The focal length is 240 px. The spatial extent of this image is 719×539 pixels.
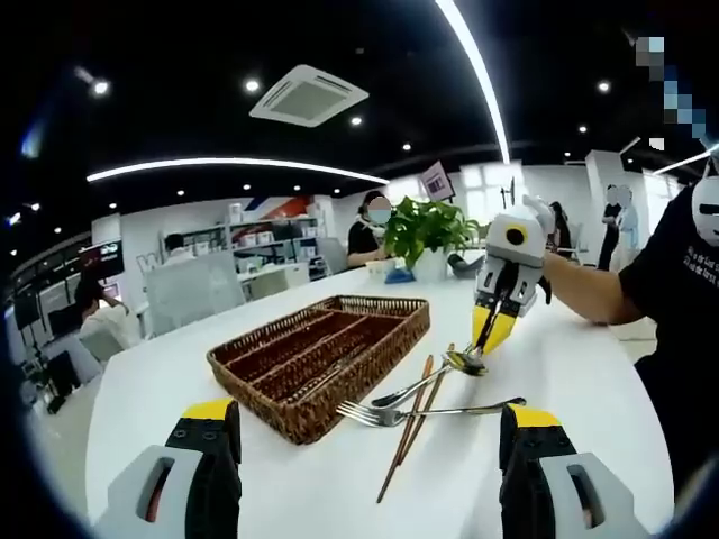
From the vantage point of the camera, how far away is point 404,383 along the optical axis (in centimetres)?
28.3

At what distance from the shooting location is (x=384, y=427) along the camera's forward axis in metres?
0.209

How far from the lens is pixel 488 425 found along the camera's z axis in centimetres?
18.0

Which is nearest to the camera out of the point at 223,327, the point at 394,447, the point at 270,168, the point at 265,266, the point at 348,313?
the point at 394,447

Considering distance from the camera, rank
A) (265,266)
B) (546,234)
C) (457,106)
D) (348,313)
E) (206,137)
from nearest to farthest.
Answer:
(546,234) < (348,313) < (206,137) < (457,106) < (265,266)

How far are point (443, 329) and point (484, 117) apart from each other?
12.354ft

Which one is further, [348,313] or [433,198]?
[433,198]

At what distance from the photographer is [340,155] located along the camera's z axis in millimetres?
3844

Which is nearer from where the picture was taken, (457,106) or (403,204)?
(403,204)

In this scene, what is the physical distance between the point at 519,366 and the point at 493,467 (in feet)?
0.562

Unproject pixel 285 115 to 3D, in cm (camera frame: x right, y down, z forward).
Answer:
(-90.9, -185.0, 185.7)

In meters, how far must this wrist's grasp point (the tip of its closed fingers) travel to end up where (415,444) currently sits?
0.107

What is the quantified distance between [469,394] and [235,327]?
632 millimetres

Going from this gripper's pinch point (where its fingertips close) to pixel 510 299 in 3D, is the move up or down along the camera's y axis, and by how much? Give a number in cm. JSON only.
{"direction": "up", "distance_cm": 4.2}

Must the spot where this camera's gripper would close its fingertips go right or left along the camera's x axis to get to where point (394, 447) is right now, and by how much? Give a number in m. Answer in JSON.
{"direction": "right", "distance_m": 0.022}

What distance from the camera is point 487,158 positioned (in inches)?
157.59

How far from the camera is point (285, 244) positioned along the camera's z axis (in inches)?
156.85

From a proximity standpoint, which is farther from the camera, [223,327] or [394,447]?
[223,327]

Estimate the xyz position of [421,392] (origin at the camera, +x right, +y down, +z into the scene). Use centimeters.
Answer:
(5.7, 11.7, 25.5)

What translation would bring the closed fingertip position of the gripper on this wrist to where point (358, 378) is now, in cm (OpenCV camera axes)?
(-1.3, 4.9, 13.2)

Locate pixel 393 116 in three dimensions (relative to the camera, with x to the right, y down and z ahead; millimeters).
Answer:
(293, -2440, 2639)

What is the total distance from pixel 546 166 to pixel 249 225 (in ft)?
20.042

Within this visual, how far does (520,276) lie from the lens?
243 mm

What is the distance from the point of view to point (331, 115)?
6.865ft

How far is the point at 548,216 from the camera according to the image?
0.695 ft

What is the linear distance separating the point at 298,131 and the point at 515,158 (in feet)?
14.157

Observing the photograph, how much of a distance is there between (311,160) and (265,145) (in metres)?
1.106
